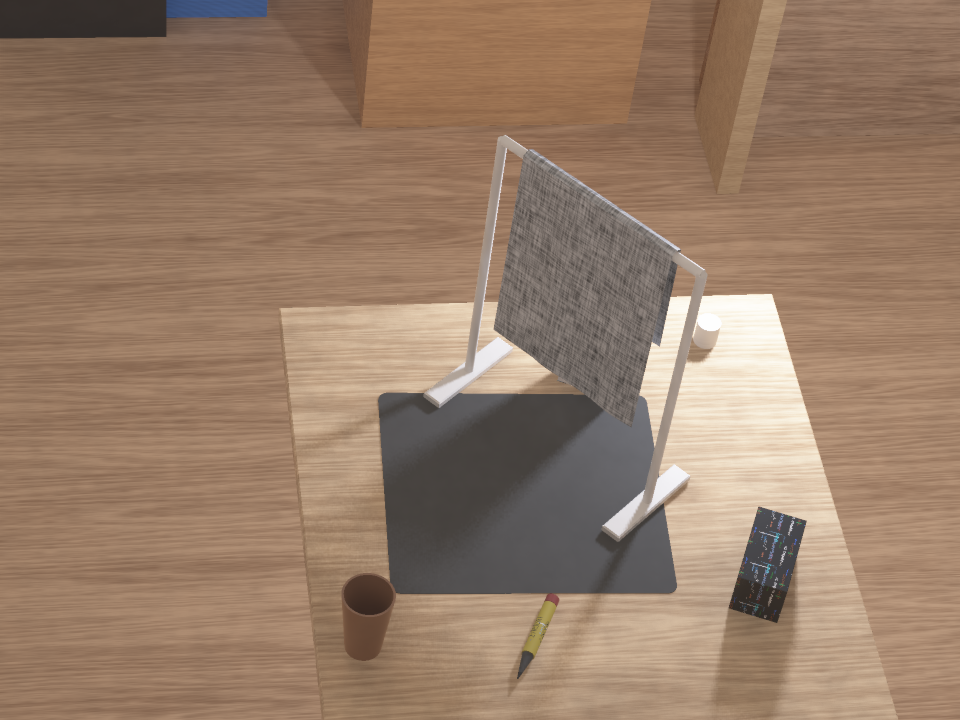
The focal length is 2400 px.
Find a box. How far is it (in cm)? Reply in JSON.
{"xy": [767, 564], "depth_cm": 319.6}
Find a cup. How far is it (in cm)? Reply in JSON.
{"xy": [366, 614], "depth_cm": 311.8}
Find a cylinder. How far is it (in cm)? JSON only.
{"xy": [707, 331], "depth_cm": 352.2}
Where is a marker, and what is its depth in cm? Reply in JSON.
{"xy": [538, 631], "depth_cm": 314.9}
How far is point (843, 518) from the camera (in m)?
4.507
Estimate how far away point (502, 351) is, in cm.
348.6
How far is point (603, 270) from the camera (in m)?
3.109
